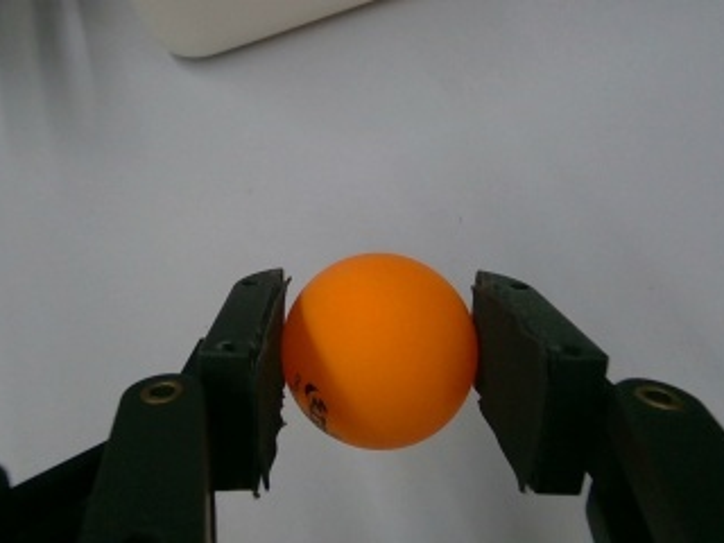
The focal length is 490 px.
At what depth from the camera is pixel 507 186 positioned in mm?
244

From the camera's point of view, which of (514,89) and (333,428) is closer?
(333,428)

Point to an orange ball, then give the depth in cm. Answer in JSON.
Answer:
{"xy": [378, 347], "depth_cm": 7.3}

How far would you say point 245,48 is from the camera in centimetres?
29.8

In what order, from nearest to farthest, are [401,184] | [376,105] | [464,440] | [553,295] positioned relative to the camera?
[464,440] → [553,295] → [401,184] → [376,105]

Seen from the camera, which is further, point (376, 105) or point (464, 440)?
point (376, 105)

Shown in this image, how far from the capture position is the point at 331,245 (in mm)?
233

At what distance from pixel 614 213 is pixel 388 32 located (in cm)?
16.7

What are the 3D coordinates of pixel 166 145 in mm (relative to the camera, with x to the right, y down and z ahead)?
(-109, -70, 267)

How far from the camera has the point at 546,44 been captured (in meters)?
0.286

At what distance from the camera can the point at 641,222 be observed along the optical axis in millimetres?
232

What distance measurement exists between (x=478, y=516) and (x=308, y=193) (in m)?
0.161

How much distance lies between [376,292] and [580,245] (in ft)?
0.585

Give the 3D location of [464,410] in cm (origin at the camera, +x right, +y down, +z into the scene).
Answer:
(4.0, 5.5, 19.7)

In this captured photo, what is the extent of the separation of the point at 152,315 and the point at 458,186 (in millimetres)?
158

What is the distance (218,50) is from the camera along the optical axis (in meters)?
0.283

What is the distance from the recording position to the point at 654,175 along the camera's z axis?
24.4cm

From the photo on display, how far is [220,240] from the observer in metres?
0.238
